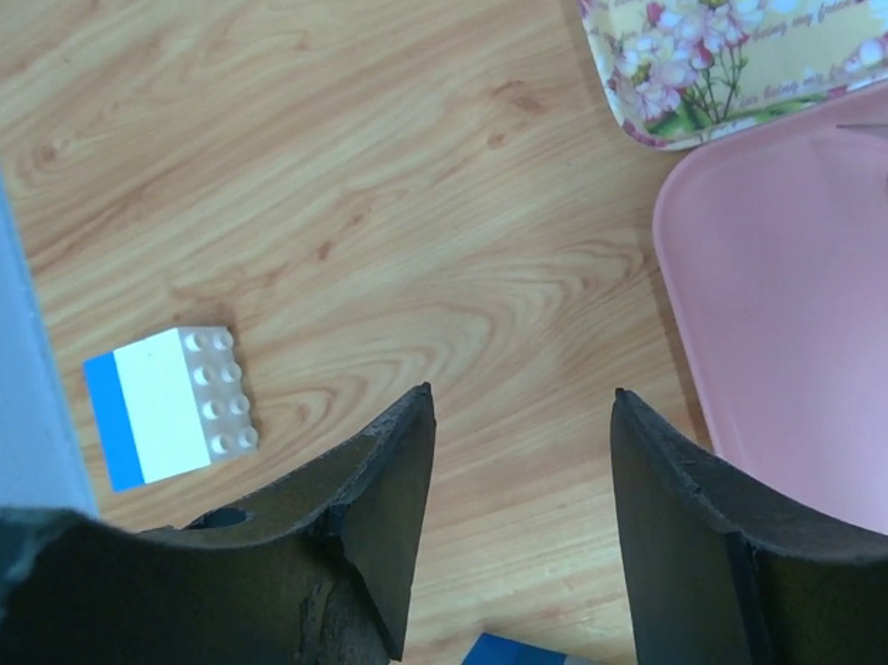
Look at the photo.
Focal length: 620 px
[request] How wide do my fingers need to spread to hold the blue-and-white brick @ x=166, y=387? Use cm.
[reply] 6.5
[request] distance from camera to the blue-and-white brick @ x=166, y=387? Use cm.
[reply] 27.5
